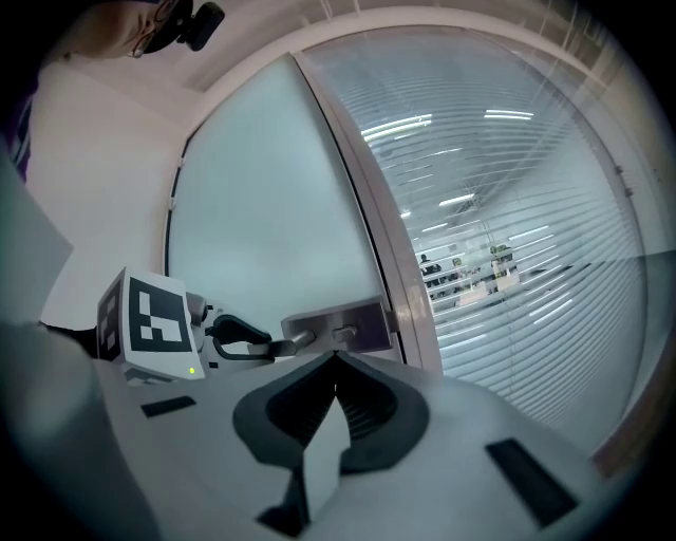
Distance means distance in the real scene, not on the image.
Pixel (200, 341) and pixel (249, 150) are 563 mm apart.
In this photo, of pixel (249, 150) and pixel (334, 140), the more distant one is pixel (249, 150).
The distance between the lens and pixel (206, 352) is 132 mm.
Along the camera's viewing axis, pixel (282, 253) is 337 mm out.
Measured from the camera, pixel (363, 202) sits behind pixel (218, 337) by 99 mm.
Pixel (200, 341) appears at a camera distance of 128 mm.
